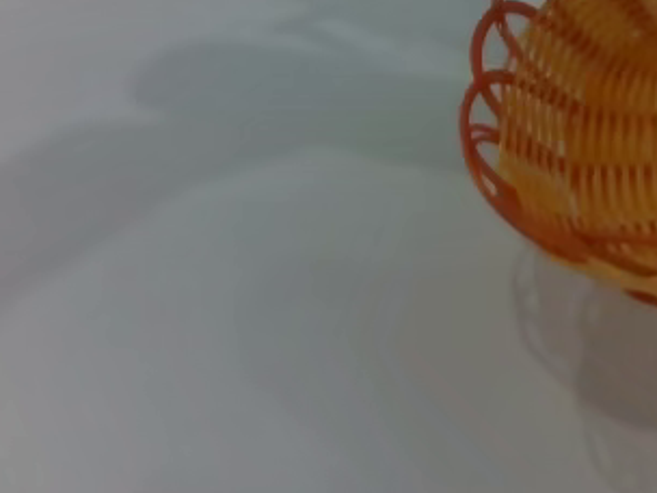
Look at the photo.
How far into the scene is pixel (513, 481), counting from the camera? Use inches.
about 13.5 inches
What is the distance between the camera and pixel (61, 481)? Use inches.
about 14.1 inches
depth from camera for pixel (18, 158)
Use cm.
about 49.4 centimeters
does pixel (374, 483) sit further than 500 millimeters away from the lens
nope
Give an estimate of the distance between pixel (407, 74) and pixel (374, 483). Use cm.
about 22.2 centimeters
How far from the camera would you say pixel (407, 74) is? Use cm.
about 52.5 centimeters
